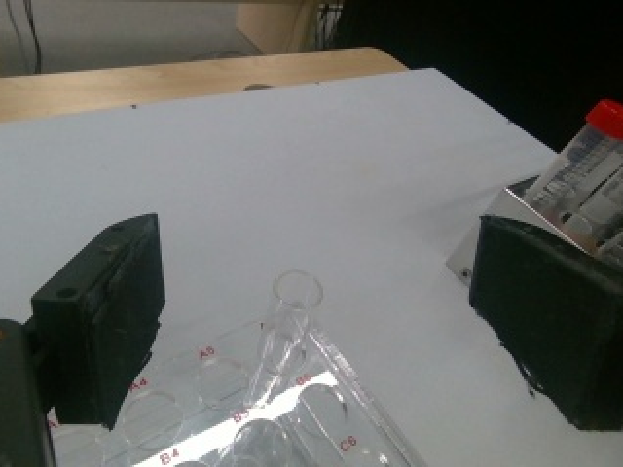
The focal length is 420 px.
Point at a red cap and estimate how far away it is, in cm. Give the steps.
Location: (610, 117)
Edge pixels: (604, 133), (622, 105)
Span in pixels = √((622 − 604)² + (133 − 105)²) = 33 px
Physical span ≈ 1.7 cm
Distance from the camera = focal length × physical span / span in pixels = 420 × 1.7 / 33 = 21.6 cm
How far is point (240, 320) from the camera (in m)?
0.238
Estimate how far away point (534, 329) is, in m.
0.079
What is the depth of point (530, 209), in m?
0.242
